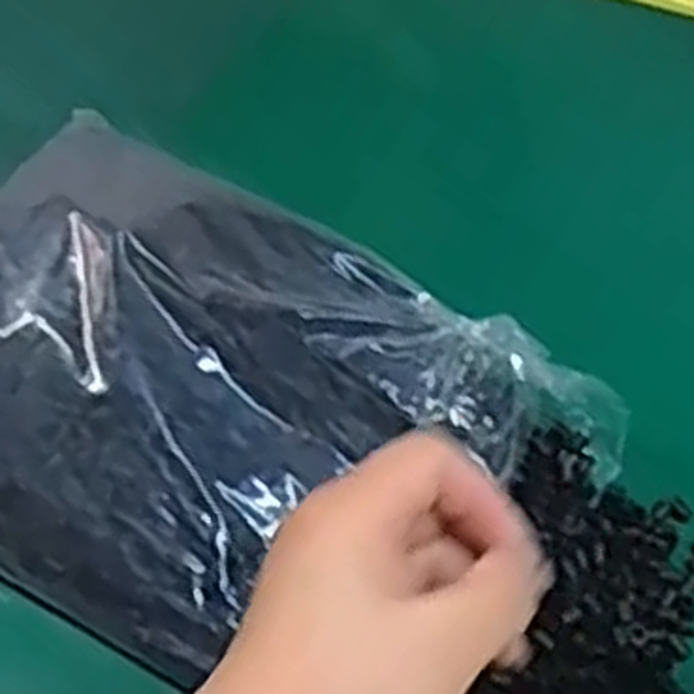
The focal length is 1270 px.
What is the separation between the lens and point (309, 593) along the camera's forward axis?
346 millimetres

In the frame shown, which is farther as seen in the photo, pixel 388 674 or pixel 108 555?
pixel 108 555

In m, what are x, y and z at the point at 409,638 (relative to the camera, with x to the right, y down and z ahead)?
(0.016, 0.076, 0.342)

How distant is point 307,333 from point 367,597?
15.4 centimetres

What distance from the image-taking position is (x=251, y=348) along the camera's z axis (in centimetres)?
49.8

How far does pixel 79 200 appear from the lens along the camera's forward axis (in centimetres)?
52.5

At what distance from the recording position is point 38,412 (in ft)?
1.612

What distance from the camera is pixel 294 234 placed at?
0.527m

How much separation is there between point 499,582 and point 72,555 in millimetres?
186

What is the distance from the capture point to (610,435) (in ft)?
1.675

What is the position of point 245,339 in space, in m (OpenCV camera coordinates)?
(-0.040, -0.003, 0.497)

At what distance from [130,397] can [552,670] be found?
0.594 feet

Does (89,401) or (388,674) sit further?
(89,401)

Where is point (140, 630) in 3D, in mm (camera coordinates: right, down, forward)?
(-73, 100, 462)

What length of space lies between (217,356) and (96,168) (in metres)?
0.110

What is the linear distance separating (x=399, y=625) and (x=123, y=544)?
0.158 metres

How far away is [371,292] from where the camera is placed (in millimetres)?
520

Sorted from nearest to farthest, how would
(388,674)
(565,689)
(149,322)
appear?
(388,674) < (565,689) < (149,322)

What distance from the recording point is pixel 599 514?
1.631 feet

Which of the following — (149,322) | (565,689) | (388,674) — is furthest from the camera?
(149,322)

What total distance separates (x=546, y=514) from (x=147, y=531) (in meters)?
0.152

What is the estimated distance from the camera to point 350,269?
0.523m
